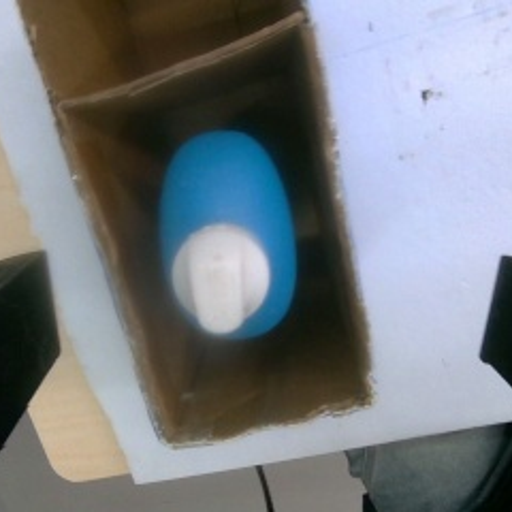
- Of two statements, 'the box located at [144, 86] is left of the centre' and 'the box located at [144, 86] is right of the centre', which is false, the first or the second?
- The second
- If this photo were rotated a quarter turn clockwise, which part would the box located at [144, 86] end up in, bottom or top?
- Top
